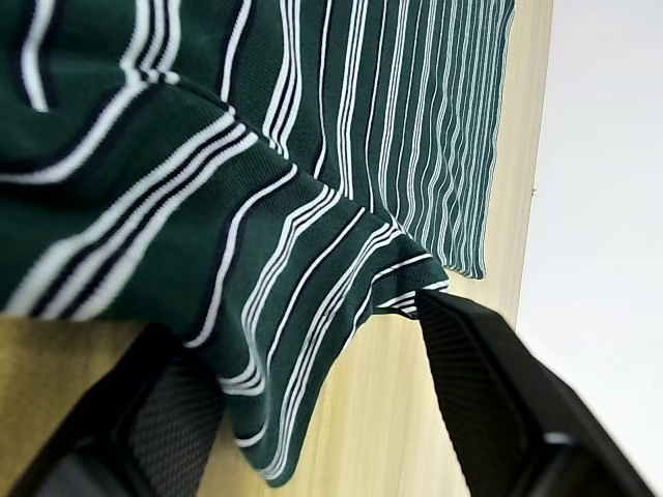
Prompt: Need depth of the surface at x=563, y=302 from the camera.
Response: It's about 60.7 centimetres away.

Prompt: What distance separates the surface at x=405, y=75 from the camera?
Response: 17.2 centimetres from the camera.

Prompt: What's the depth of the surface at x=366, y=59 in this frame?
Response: I'd estimate 13.9 centimetres.

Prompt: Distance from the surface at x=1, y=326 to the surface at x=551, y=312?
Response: They're about 74.9 centimetres apart.

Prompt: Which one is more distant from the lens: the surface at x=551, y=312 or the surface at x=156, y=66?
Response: The surface at x=551, y=312.

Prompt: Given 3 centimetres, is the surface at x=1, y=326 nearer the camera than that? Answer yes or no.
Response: no

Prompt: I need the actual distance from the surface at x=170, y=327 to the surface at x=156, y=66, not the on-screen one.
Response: Around 5.6 centimetres.

